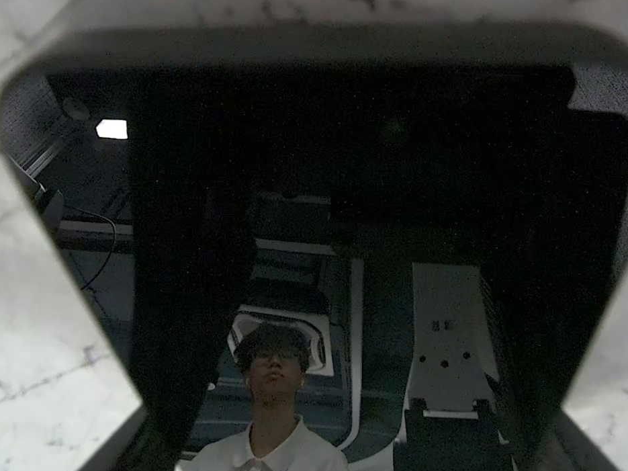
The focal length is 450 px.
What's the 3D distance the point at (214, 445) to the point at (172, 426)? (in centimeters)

1.0

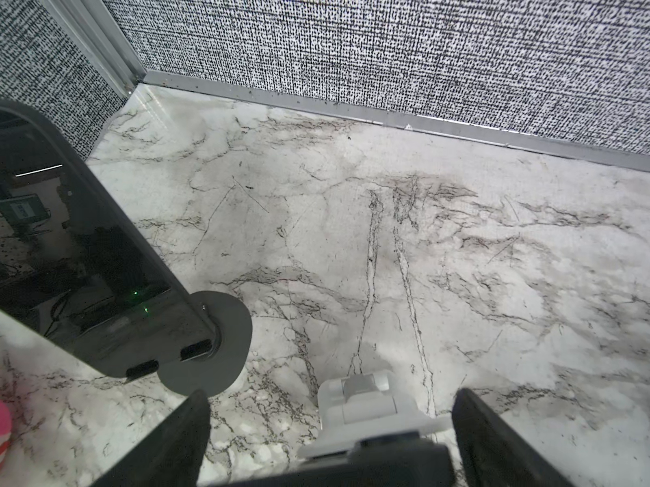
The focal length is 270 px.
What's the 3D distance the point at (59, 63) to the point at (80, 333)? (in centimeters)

37.5

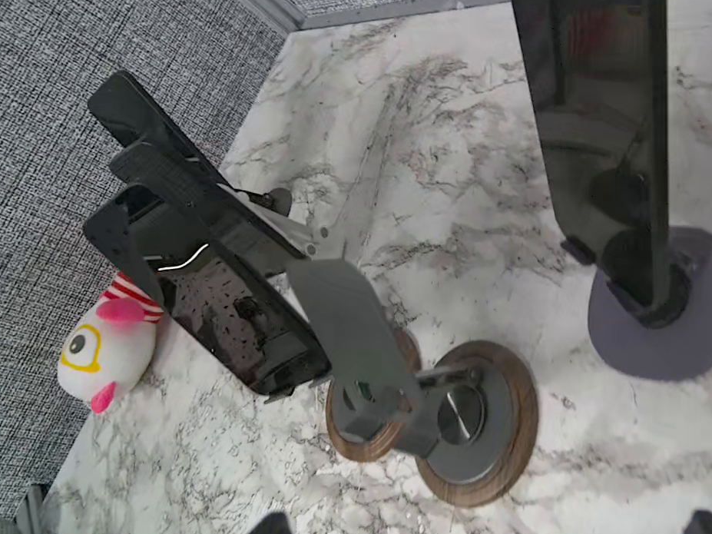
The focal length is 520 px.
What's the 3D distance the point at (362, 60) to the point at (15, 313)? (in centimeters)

55.9

